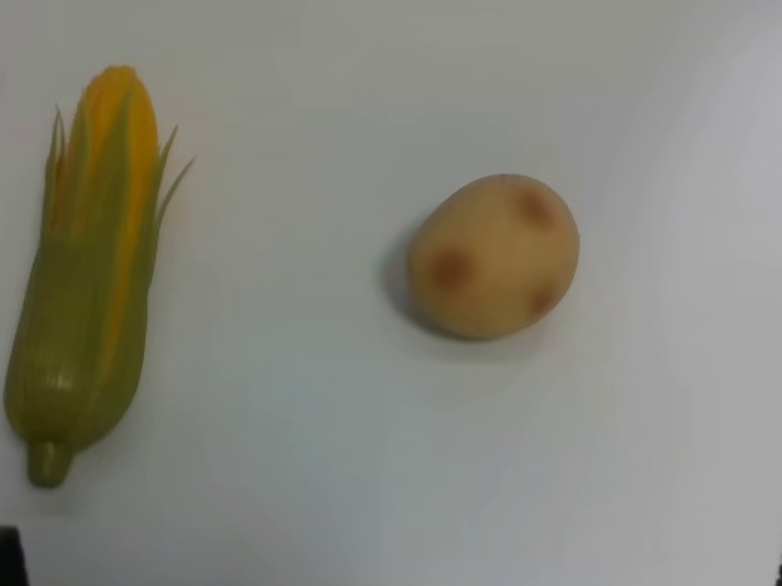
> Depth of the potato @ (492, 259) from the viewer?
35.7 cm
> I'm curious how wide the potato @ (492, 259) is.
7.4 cm
